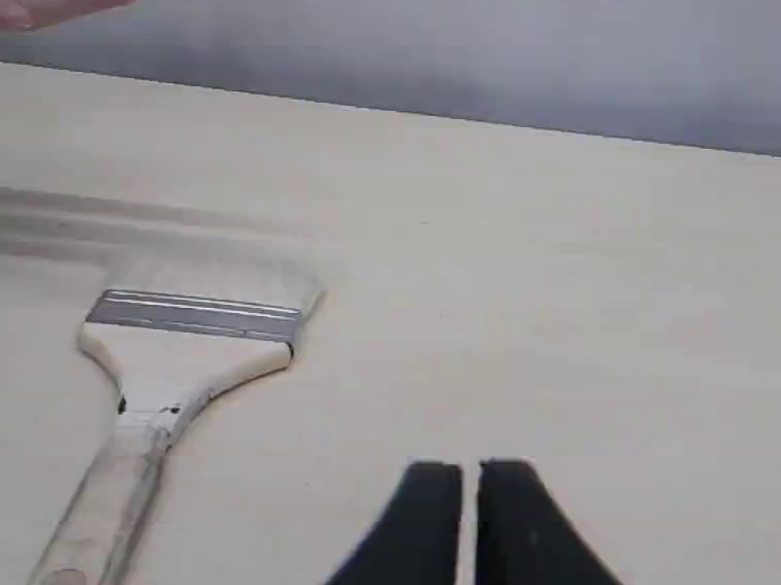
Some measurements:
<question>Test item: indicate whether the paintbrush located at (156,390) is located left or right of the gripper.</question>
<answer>left</answer>
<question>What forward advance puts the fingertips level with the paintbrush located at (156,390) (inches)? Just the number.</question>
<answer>9.7</answer>
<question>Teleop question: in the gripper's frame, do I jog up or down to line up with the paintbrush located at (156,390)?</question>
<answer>down</answer>
